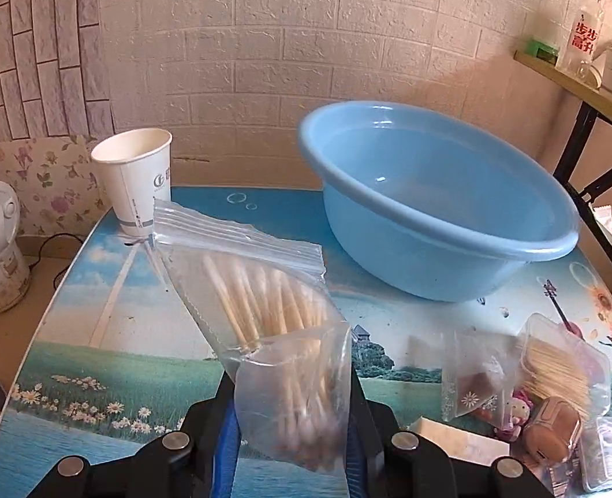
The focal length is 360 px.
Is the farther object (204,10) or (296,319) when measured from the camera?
(204,10)

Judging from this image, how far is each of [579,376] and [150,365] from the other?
328mm

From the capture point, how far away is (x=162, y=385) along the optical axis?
0.20m

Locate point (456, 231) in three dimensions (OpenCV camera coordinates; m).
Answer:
(0.083, -0.011, 0.184)

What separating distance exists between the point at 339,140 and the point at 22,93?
871mm

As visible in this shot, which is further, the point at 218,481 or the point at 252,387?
the point at 252,387

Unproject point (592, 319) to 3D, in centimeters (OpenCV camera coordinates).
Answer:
(30.4, 6.4, 28.0)

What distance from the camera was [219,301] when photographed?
0.336 feet

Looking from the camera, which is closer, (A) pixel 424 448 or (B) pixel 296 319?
(A) pixel 424 448

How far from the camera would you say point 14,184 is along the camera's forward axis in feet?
2.67

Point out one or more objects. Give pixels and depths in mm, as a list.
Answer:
- cotton swab bag (269,319): 107 mm

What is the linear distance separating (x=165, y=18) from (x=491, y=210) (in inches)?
26.86

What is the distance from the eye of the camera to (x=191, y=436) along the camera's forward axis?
0.08 metres

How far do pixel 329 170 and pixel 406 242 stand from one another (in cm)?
6.7

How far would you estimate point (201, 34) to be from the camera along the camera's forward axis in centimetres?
60.5

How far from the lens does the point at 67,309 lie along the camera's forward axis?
0.763 feet

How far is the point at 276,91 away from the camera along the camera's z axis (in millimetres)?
694

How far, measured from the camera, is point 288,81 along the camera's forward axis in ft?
2.23
